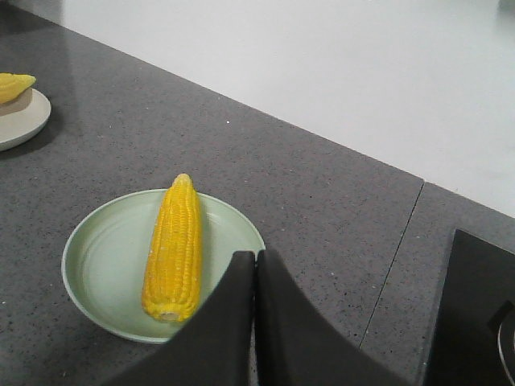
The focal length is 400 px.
the corn at pixel (x=170, y=293) span across - 47 millimetres
lens-to-corn at pixel (x=170, y=293) distance - 337 millimetres
